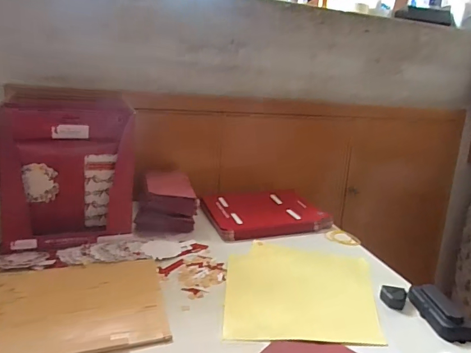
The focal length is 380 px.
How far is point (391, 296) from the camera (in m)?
0.57
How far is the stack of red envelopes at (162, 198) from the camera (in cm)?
79.3
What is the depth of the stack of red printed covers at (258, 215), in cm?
86.9
